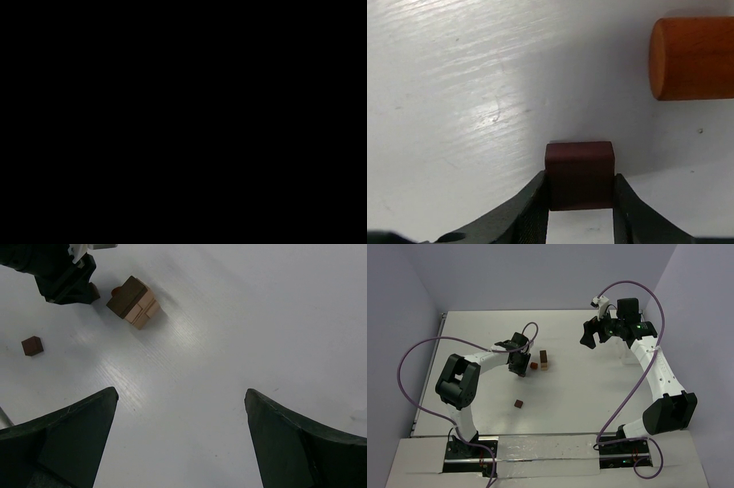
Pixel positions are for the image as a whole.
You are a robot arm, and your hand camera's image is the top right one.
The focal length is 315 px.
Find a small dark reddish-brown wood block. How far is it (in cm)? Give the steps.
Location: (579, 175)
Edge pixels: (579, 142), (580, 210)
Size in pixels = sqrt((580 - 579)**2 + (210 - 142)**2) = 68 px
Physical size ~ 3.0 cm
Distance = focal length * physical size / size in pixels = 315 * 3.0 / 68 = 13.9 cm
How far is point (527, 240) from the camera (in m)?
0.070
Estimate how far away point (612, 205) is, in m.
0.099
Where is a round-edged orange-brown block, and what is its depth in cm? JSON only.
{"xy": [701, 57], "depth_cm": 10.0}
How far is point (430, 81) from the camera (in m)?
0.128
